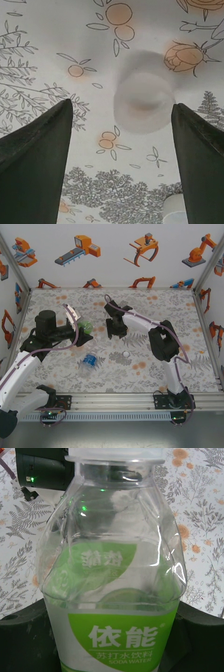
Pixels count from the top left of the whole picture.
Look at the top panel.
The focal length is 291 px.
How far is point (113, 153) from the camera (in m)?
0.194
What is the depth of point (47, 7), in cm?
14.0
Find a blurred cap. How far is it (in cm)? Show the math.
Position in the image: (143, 103)
Opposite edges: (113, 102), (175, 102)
Apparent size = 175 - 113 = 62 px
Real size ≈ 3.5 cm
Depth = focal length * real size / apparent size = 291 * 3.5 / 62 = 16.4 cm
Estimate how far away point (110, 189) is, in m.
0.218
